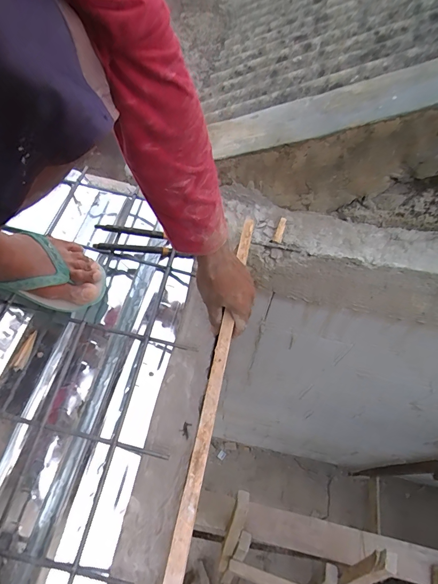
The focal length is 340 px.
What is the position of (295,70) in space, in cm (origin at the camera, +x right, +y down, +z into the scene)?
(18.9, -54.6, 82.7)

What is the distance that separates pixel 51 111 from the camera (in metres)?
0.201

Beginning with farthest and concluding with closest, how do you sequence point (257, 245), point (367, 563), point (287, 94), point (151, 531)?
point (367, 563)
point (287, 94)
point (257, 245)
point (151, 531)

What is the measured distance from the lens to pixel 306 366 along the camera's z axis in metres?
1.145

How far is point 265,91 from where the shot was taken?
848 mm

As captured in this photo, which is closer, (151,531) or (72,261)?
(151,531)

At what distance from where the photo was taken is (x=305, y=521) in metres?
1.267

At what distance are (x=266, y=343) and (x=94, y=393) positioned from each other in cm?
64.0

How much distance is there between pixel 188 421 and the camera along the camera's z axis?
498 mm

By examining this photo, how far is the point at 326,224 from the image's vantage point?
701 millimetres

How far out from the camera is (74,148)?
8.55 inches

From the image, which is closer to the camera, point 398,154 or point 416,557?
point 398,154

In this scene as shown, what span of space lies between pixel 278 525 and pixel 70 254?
1247 millimetres

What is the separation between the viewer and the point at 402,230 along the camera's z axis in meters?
0.683

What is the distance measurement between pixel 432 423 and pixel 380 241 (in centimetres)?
105.2

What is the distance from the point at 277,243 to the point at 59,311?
1.387 feet

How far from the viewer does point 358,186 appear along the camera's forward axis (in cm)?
62.7

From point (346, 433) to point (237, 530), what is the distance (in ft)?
2.964

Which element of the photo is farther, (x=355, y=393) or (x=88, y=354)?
(x=355, y=393)

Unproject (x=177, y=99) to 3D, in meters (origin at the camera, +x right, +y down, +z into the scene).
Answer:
(-0.037, -0.171, 0.298)

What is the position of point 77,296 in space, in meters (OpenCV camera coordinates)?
(-0.222, 0.007, 0.526)

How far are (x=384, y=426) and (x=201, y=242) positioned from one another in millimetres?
1537

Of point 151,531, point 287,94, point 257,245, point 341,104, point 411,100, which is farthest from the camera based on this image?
point 287,94
